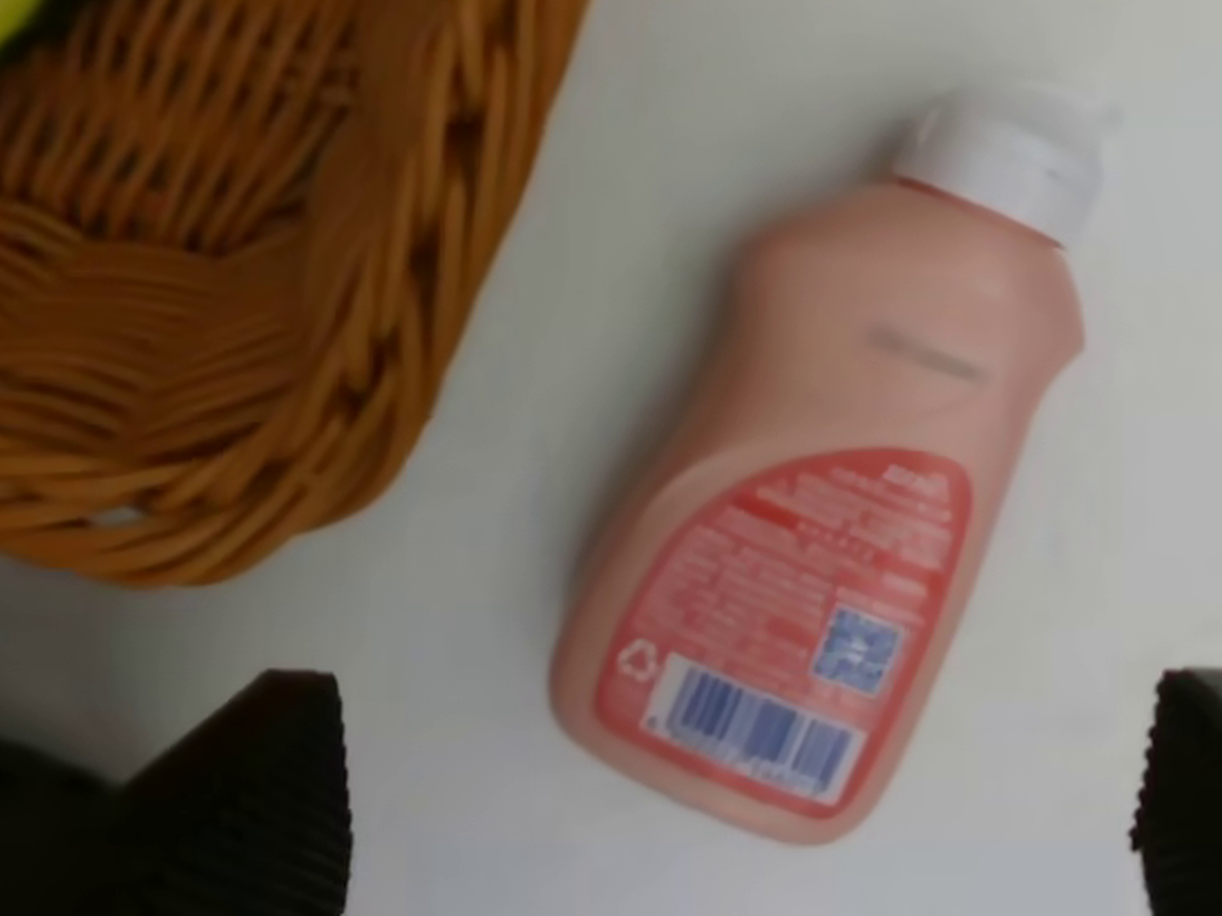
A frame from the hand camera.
Hey, how wide's the small blue square code (millimetres)? Write numbers in words.
Ten millimetres
What distance is the small pink bottle from the camera at (millimetres)? Write numbers in words.
One hundred eighty millimetres
dist the small blue square code at (854,640) to the white barcode at (758,722) (millimetres)? Write numbers in words.
Seventeen millimetres
